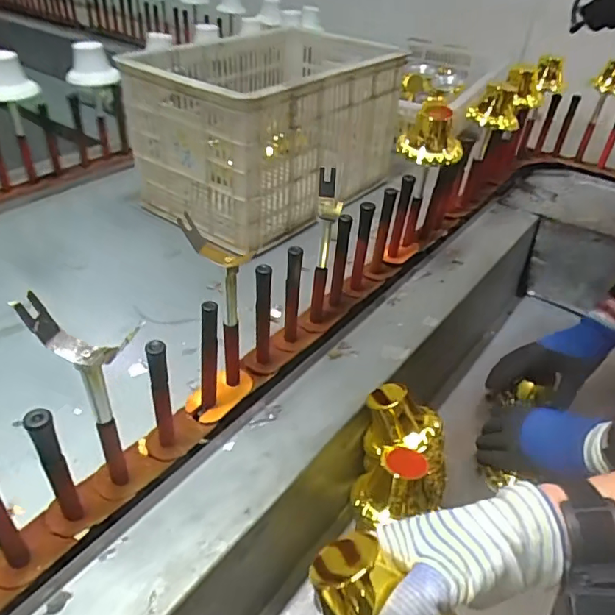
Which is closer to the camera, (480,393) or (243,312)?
(243,312)

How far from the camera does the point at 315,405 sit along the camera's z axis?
63.4 centimetres

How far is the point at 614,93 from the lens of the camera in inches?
44.94

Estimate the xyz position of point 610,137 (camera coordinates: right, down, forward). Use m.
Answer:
(0.688, -0.387, 1.187)

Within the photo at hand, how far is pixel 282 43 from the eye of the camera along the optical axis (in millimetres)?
1008

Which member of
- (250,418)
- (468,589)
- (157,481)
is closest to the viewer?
(468,589)

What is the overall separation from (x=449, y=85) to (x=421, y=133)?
2.598 feet

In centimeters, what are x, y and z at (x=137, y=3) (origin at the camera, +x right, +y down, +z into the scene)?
(-62.0, -110.8, 190.4)

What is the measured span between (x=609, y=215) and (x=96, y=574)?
3.580ft

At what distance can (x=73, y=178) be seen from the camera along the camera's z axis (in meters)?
1.038

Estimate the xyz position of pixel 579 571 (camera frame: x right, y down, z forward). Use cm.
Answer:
(17.5, 17.0, 33.8)

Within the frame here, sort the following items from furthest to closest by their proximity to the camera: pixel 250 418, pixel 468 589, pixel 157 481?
1. pixel 250 418
2. pixel 157 481
3. pixel 468 589

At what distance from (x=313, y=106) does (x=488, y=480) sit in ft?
2.064

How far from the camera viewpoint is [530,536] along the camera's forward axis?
13.24 inches

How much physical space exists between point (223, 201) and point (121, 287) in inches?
8.19

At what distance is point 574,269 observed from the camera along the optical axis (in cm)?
105.0

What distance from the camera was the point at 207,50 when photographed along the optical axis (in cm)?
92.3

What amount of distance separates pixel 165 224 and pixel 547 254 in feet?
2.477

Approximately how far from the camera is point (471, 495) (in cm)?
76.6

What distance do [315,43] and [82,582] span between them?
0.988 meters

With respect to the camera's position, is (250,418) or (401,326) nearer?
(250,418)

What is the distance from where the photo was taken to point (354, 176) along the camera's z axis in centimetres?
103.1
